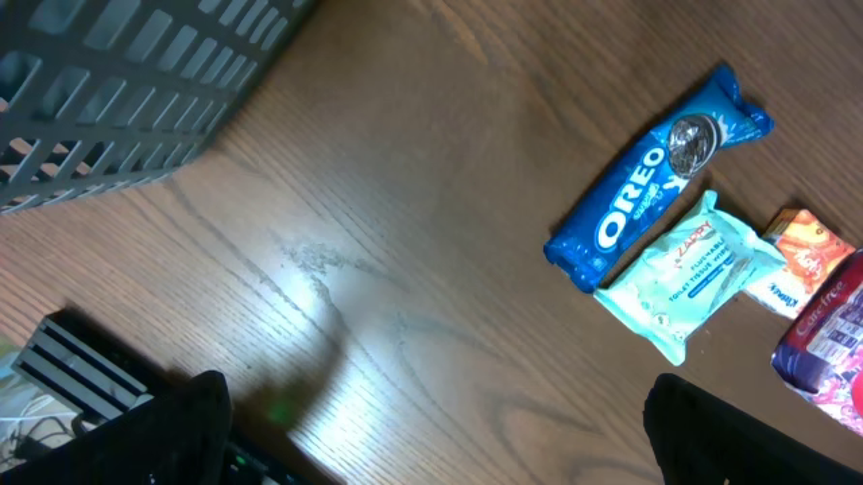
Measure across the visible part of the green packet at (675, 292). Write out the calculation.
Physical span ~ 11.4 cm
Endpoints: (634, 332), (746, 226)
Span in pixels = sqrt((746 - 634)**2 + (332 - 226)**2) = 154 px
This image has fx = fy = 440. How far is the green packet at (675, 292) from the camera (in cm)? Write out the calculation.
Distance from the camera = focal length * physical span / span in pixels = 440 * 11.4 / 154 = 32.6 cm
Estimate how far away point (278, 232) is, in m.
0.368
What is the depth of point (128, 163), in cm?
25.0
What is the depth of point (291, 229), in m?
0.367
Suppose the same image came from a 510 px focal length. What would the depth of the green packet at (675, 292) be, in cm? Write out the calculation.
Distance from the camera = focal length * physical span / span in pixels = 510 * 11.4 / 154 = 37.8 cm
